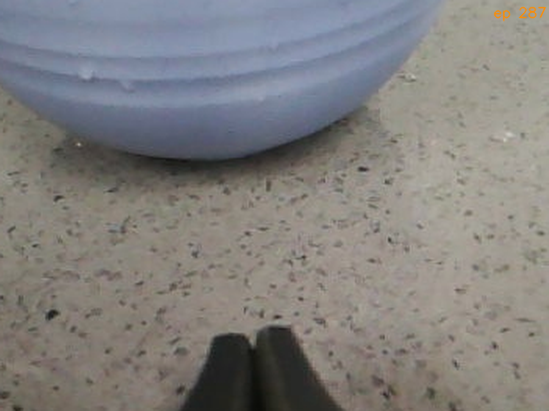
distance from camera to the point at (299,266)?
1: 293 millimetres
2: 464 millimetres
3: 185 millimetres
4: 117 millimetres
3
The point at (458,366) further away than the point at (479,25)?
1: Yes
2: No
2
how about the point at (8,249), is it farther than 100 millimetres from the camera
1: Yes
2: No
1
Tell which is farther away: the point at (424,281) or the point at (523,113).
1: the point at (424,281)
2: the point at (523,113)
2
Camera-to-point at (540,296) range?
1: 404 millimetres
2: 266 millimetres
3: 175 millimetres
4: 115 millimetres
3
